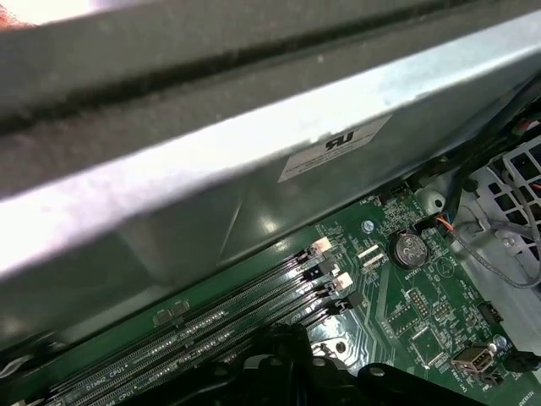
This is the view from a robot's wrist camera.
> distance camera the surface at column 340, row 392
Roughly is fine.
9 cm
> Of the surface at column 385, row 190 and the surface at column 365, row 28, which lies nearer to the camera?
the surface at column 365, row 28
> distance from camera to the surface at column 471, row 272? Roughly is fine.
22 cm
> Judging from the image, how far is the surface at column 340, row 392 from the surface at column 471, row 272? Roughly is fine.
17 cm
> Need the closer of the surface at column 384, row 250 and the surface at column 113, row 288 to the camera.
the surface at column 113, row 288
